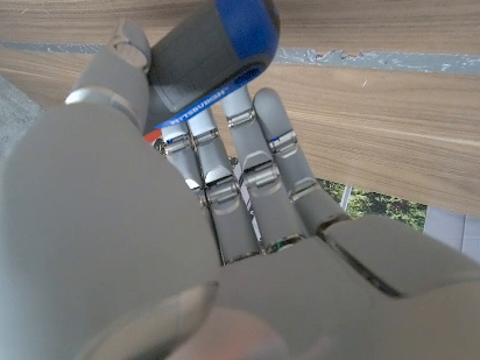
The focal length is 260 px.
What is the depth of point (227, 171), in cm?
13.5
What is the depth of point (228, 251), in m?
0.115
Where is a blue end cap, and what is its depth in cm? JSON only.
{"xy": [249, 16], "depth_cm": 9.6}
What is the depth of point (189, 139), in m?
0.143
